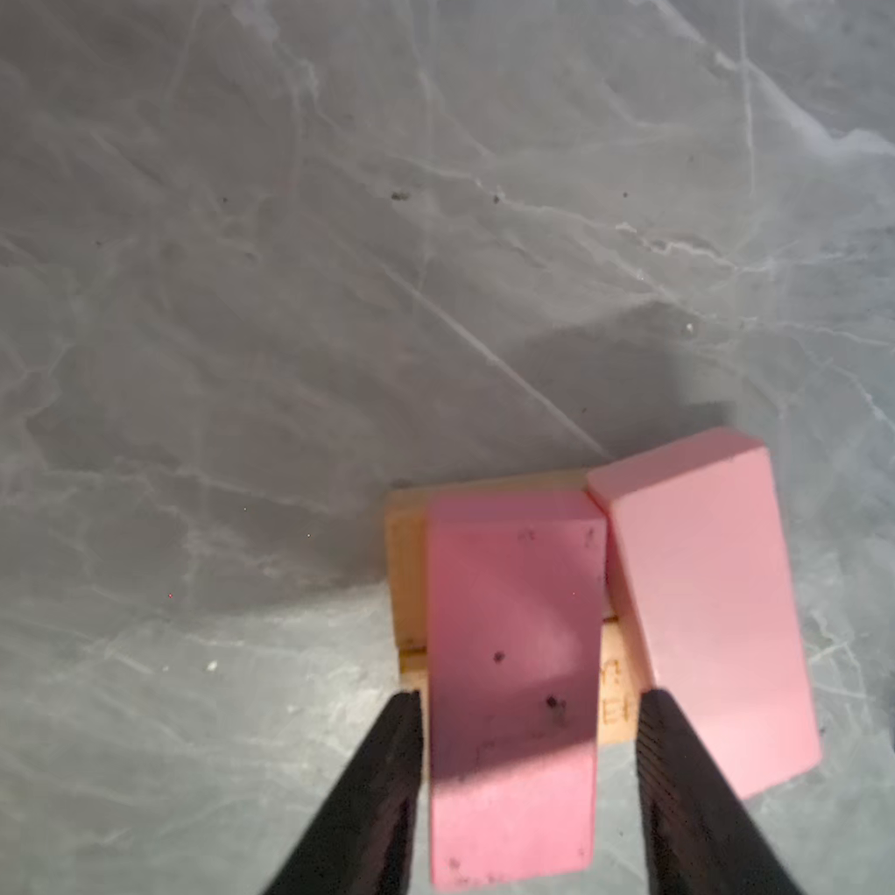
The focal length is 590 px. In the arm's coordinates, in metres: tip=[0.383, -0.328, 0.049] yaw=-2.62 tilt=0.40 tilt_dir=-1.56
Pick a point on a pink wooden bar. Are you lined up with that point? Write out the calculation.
Pink wooden bar: pixel (511, 657)
Where the gripper would land: (523, 719)
Offset right in the image: about -0.001 m
Offset up in the image: about 0.010 m
Image right, in the arm's axes = (cos(yaw), sin(yaw)) = (cos(-2.62), sin(-2.62)) = (-0.867, -0.498)
Image up, in the arm's axes = (-sin(yaw), cos(yaw)) = (0.498, -0.867)
Move = offset right * image right + offset up * image up = -0.001 * (-0.867, -0.498) + 0.010 * (0.498, -0.867) = (0.006, -0.008) m
New position = tip + move = (0.383, -0.328) + (0.006, -0.008) = (0.389, -0.336) m
Length of the move = sqrt(0.006^2 + (-0.008)^2) = 0.010 m
Lined up (within 0.02 m)? 0.010 < 0.02, so yes
